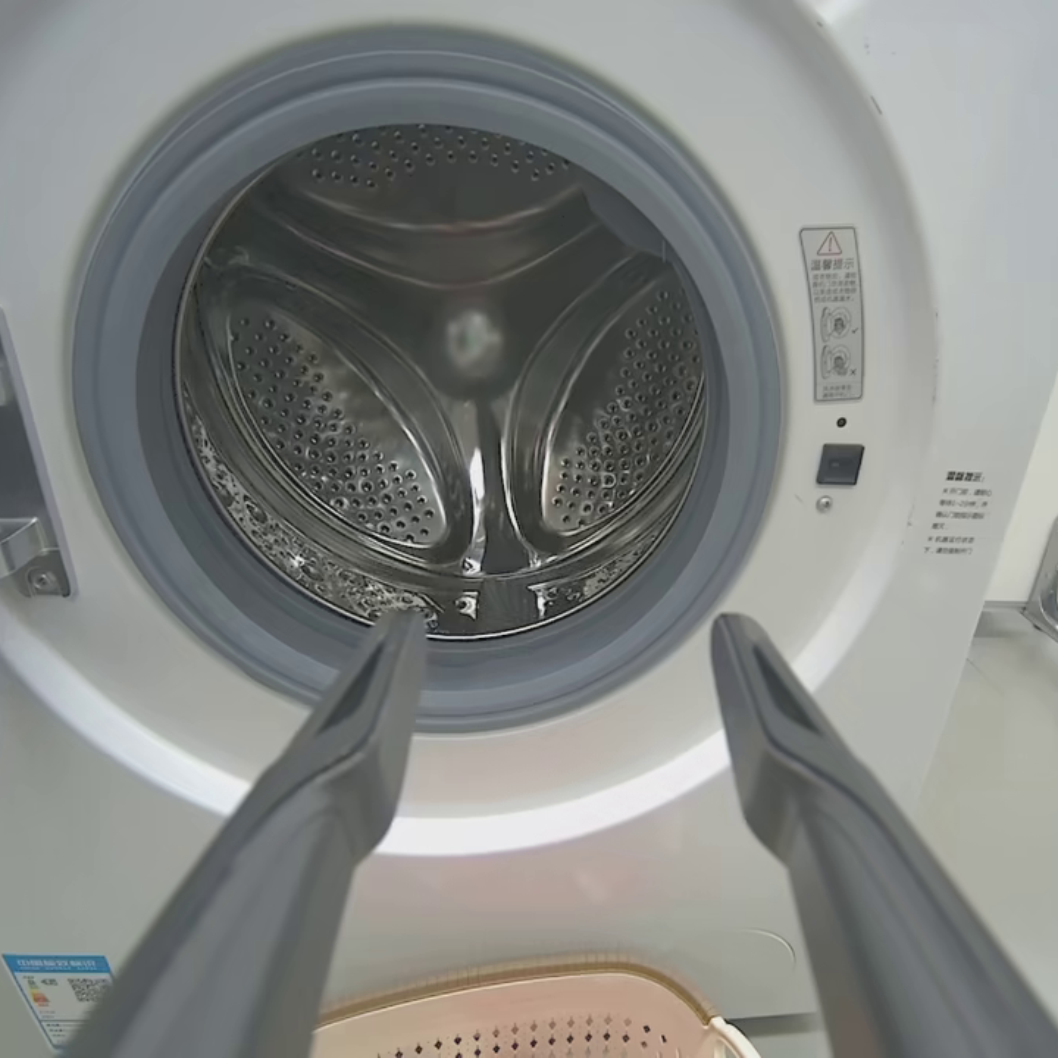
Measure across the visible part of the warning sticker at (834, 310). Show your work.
Real size ≈ 7.0 cm
Endpoints: (827, 228), (843, 400)
Size in pixels = √((843 − 827)² + (400 − 228)²) = 173 px
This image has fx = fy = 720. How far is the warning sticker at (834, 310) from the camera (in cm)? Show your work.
Distance from the camera = focal length × real size ÷ size in pixels = 720 × 7.0 ÷ 173 = 29.1 cm
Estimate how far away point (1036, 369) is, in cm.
30.4
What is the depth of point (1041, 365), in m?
0.305
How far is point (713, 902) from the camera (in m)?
0.464
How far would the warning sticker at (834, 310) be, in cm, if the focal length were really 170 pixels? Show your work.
Distance from the camera = focal length × real size ÷ size in pixels = 170 × 7.0 ÷ 173 = 6.9 cm
